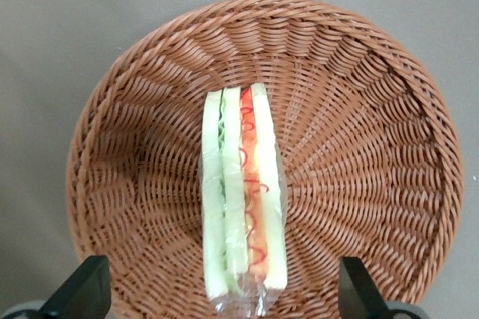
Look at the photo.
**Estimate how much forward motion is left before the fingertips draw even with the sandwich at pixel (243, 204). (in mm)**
approximately 77 millimetres

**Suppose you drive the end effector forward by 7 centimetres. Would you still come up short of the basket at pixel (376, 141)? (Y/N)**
Y

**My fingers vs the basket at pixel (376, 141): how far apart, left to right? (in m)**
right: 0.114 metres

